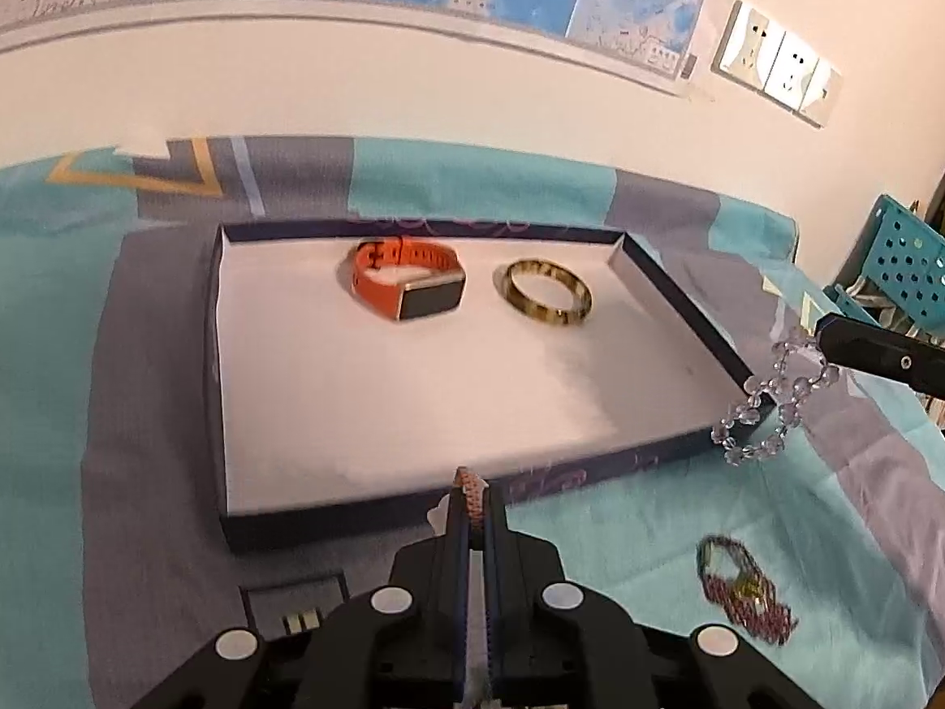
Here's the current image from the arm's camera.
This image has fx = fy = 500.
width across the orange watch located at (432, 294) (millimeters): 63
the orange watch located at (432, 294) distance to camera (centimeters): 27.1
